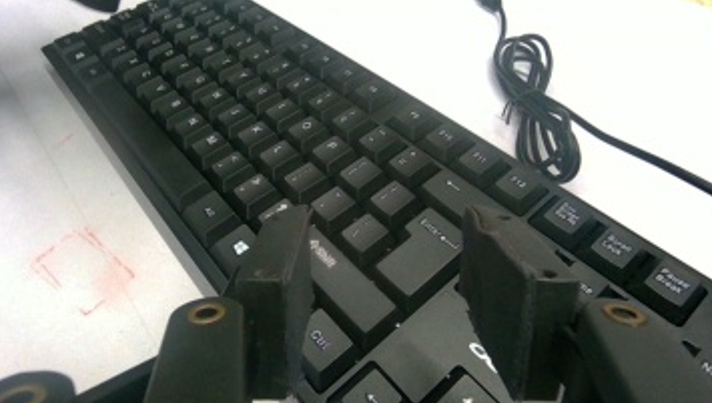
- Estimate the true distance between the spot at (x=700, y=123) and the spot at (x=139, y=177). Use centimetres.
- 28.0 centimetres
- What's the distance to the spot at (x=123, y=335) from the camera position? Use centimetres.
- 16.1 centimetres
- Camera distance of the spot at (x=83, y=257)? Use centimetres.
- 18.5 centimetres
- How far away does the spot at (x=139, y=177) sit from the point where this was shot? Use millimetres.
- 196 millimetres
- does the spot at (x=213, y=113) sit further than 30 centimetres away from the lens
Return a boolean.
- false
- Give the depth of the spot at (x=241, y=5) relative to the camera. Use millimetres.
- 283 millimetres
